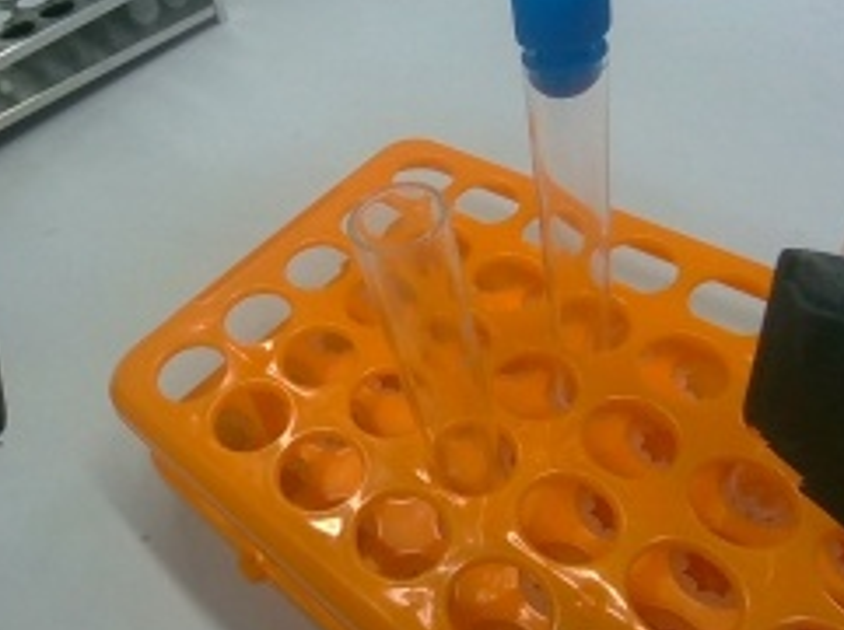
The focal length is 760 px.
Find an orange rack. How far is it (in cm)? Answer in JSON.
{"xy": [646, 575], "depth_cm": 13.6}
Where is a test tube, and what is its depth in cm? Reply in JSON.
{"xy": [404, 239], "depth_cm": 11.1}
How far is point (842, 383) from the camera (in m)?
0.07
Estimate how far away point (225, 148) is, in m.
0.34
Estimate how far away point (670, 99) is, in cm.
30.9
